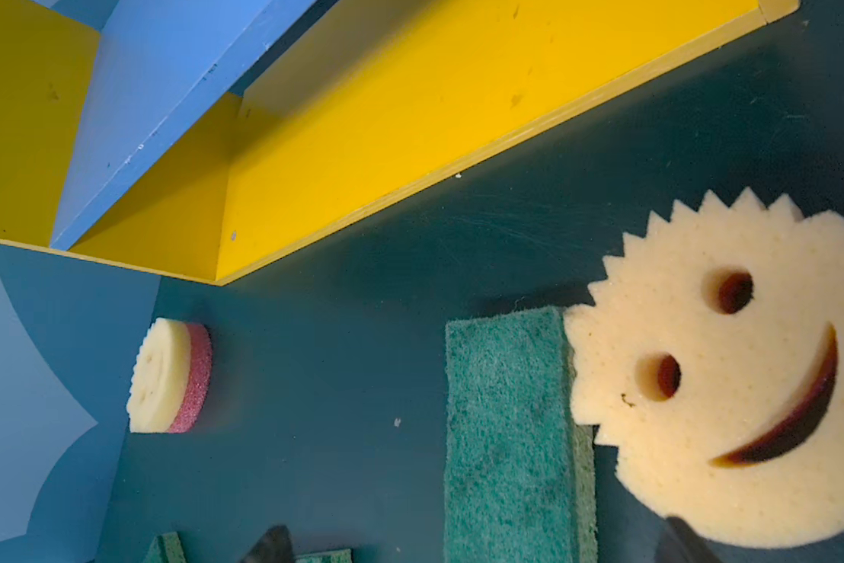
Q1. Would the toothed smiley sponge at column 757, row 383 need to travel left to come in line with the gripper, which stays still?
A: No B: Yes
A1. B

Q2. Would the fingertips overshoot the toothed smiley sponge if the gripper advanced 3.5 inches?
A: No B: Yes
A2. B

